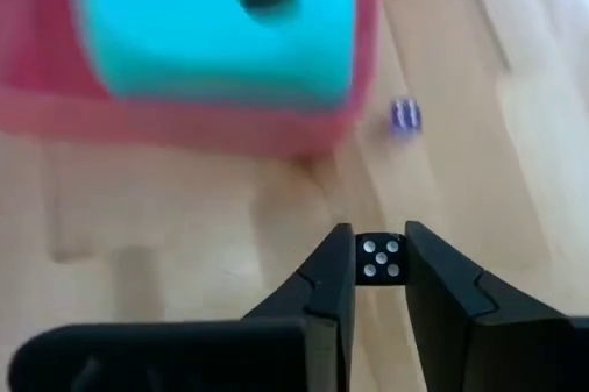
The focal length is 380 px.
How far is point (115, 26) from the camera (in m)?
0.106
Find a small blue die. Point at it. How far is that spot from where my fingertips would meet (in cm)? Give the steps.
Where the fingertips would meet: at (386, 246), depth ~ 10.9 cm
Small blue die: at (404, 107), depth ~ 18.1 cm
Forward = object depth - fingertip depth = 18.1 - 10.9 = 7.2 cm
Right of the fingertips ~ 1.6 cm
Down from the fingertips ~ -5.4 cm
Straight-line distance = sqrt(forward**2 + right**2 + down**2) = sqrt(7.2**2 + 1.6**2 + (-5.4)**2) = 9.1 cm
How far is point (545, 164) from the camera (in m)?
0.188
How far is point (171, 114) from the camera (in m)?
0.184
